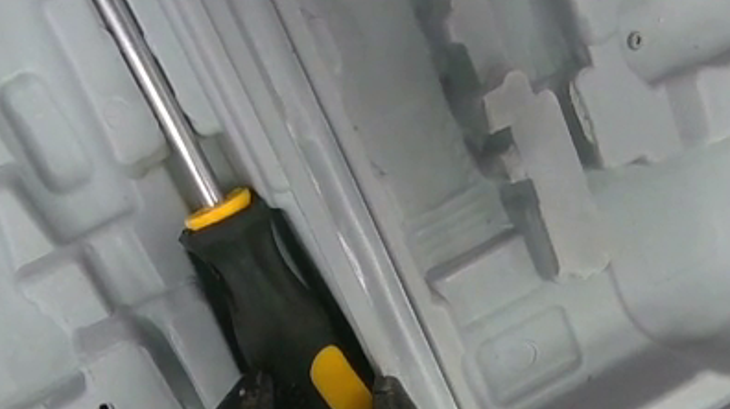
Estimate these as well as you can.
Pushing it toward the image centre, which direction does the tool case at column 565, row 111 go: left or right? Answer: left
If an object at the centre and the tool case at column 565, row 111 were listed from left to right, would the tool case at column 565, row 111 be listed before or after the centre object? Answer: after
